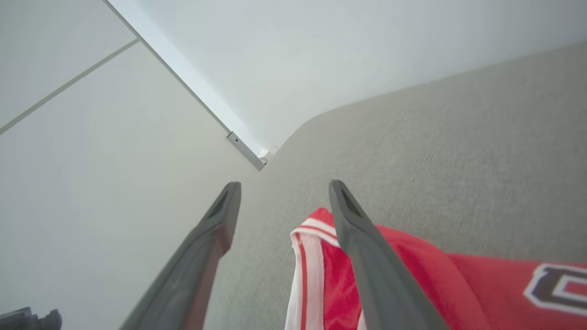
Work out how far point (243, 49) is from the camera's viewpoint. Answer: Its depth is about 0.713 meters.
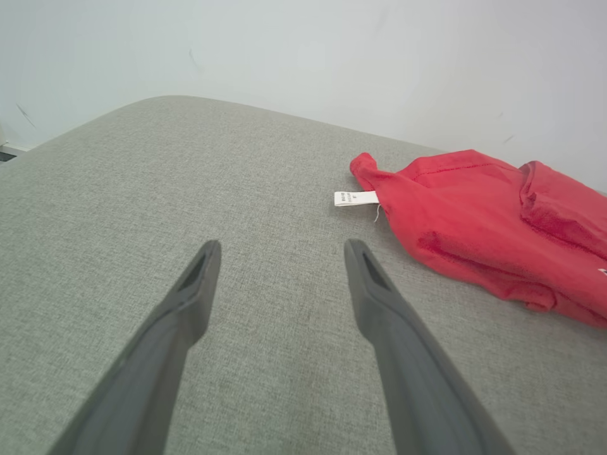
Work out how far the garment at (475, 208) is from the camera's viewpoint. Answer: Its depth is about 0.237 meters.
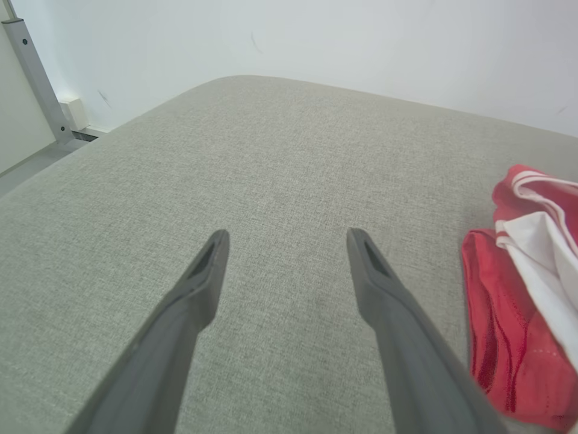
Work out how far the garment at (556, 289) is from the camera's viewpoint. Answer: Its depth is about 0.141 meters.
